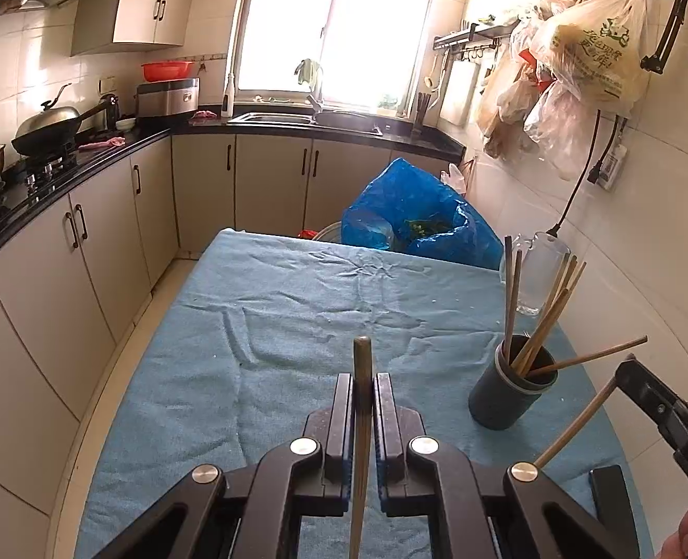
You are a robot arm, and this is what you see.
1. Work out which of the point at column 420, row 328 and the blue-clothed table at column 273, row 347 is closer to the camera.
The blue-clothed table at column 273, row 347.
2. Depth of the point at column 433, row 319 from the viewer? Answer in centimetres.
50.2cm.
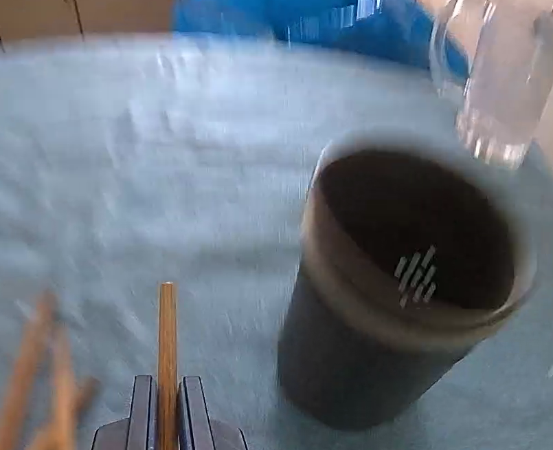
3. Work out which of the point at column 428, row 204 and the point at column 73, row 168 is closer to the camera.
The point at column 428, row 204.
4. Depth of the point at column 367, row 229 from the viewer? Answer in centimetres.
16.4cm.
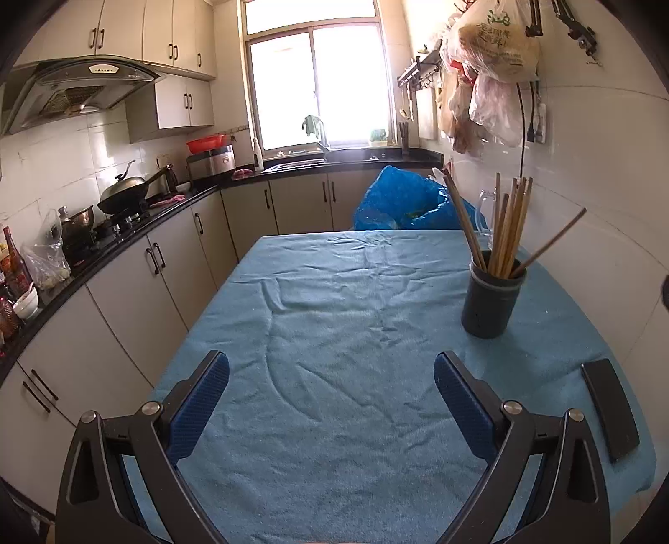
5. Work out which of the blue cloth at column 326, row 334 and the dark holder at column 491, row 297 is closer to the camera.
The dark holder.
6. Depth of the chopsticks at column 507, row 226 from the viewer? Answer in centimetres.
29.3cm.
